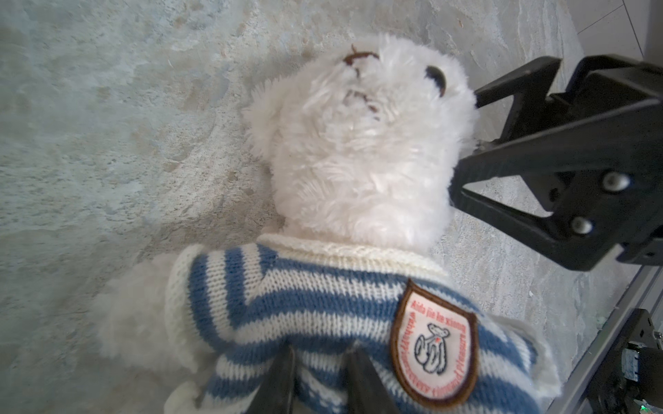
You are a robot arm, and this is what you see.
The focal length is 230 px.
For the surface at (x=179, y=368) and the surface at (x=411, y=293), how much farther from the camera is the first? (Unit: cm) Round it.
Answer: 3 cm
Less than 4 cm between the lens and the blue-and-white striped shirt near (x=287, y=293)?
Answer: no
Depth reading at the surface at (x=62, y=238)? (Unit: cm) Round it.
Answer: 11 cm
